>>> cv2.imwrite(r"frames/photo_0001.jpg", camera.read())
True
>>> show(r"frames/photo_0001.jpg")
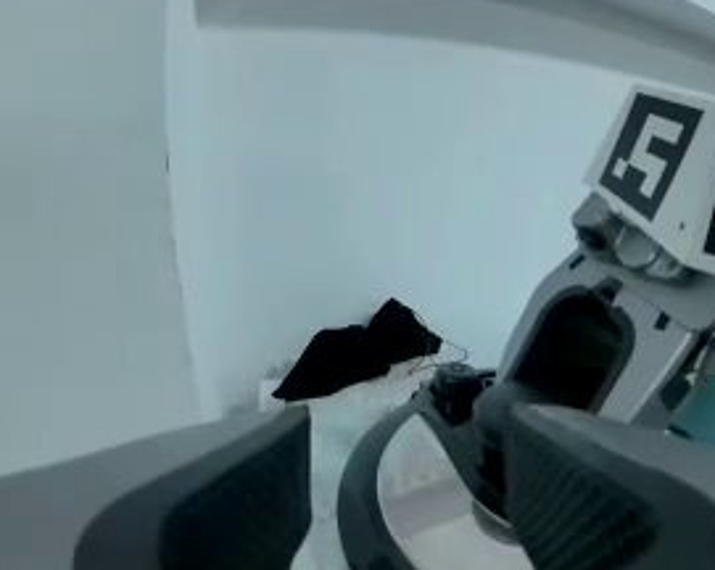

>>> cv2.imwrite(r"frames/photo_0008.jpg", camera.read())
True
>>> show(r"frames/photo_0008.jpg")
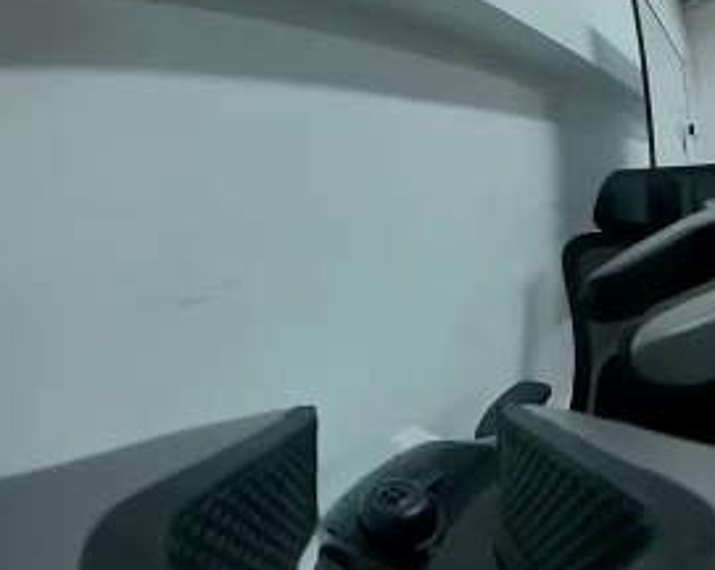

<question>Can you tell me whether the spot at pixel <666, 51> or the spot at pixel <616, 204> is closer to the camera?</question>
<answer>The spot at pixel <616, 204>.</answer>
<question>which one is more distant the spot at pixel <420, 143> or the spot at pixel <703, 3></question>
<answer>The spot at pixel <703, 3>.</answer>
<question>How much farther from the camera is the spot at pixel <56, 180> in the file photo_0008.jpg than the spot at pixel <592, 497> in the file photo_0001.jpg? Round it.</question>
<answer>32 centimetres.</answer>
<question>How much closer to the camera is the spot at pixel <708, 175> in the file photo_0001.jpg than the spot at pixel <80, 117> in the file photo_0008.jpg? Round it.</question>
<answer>28 centimetres.</answer>
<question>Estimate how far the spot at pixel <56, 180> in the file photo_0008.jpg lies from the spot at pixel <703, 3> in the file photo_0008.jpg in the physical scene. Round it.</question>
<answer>542 centimetres.</answer>
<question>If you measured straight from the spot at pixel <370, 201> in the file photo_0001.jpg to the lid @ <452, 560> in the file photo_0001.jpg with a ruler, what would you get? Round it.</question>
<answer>58 centimetres.</answer>
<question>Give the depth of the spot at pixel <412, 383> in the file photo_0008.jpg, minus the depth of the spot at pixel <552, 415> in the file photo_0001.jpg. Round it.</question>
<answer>70 centimetres.</answer>
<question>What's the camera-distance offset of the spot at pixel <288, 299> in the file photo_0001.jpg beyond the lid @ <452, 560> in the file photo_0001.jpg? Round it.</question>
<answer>53 centimetres.</answer>
